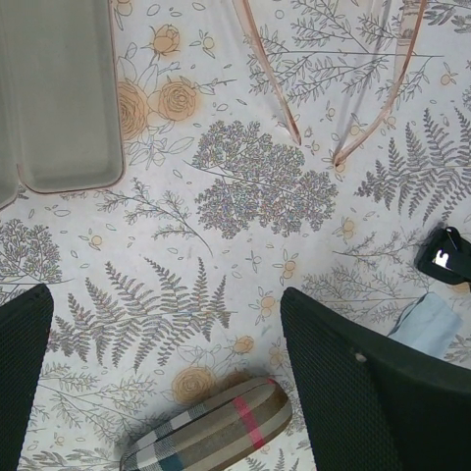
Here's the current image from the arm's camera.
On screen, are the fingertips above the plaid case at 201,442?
yes
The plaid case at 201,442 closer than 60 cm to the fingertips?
yes
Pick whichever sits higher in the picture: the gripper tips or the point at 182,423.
the gripper tips
